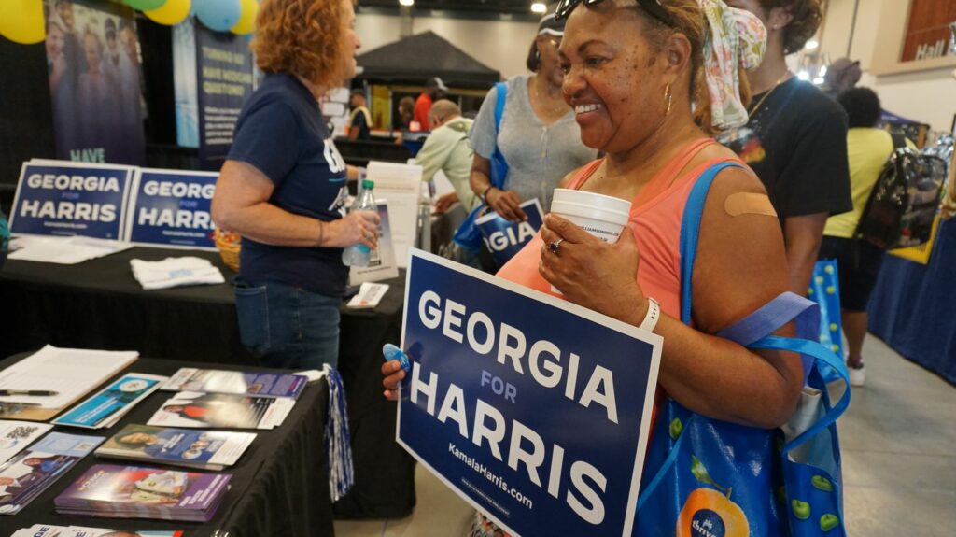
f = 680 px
[request] Measure the backpack at (903,200) to the water bottle at (360,248), straight line. Roughly is fine.
[reply] 238 cm
[request] Estimate the distance between the camera and the printed brochure with portrait at (144,493). Roughly is fine.
[reply] 101 cm
[request] Which one is farther, camera-wise: the backpack or point (502,295)?
[reply] The backpack
[request] What distance is the water bottle from the camera at? Roughly is fine.
[reply] 154 cm
[request] Distance of point (673,63) from the lens? Roughly is fine.
[reply] 84 cm
[request] Verify: point (671,431) has smaller depth from the camera than point (229,190). Return a boolean.
[reply] True
[request] Compute the norm of the vector from the printed brochure with portrait at (144,493) to point (671,431). Roughly is fine.
[reply] 77 cm
